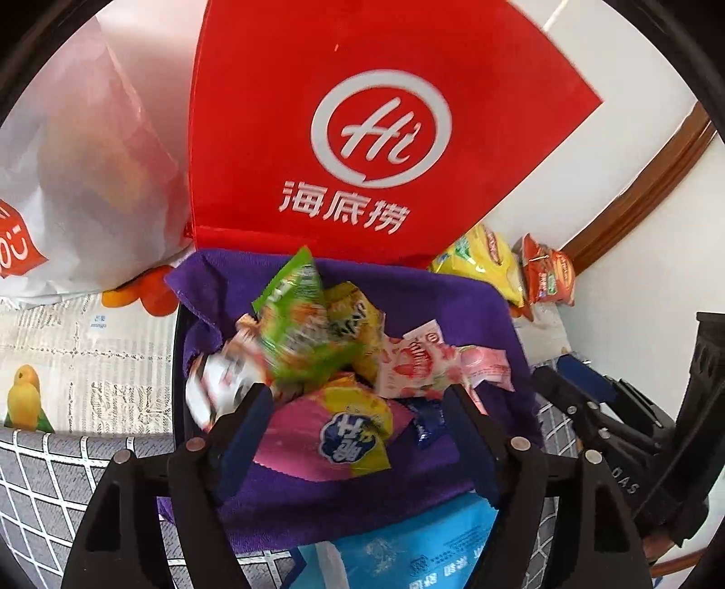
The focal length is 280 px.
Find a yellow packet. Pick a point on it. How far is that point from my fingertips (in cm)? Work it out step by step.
Where the fingertips would meet: at (356, 387), depth ~ 13.1 cm
Yellow packet: at (353, 317), depth ~ 19.3 cm
Forward = object depth - fingertip depth = 19.3 - 13.1 = 6.2 cm
Right of the fingertips ~ -0.2 cm
Down from the fingertips ~ -3.3 cm
Distance = sqrt(forward**2 + right**2 + down**2) = sqrt(6.2**2 + (-0.2)**2 + (-3.3)**2) = 7.0 cm
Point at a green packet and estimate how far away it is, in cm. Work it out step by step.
Position in the image: (300, 350)
Opposite edges: (262, 342), (325, 309)
Apparent size = sqrt((325 - 262)**2 + (342 - 309)**2) = 71 px
Physical size ~ 4.5 cm
Distance from the camera = focal length * physical size / apparent size = 280 * 4.5 / 71 = 17.7 cm
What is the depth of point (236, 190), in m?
0.159
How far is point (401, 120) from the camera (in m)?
0.129
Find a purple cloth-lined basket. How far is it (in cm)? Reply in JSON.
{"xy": [277, 510], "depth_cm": 14.9}
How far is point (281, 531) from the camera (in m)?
0.125
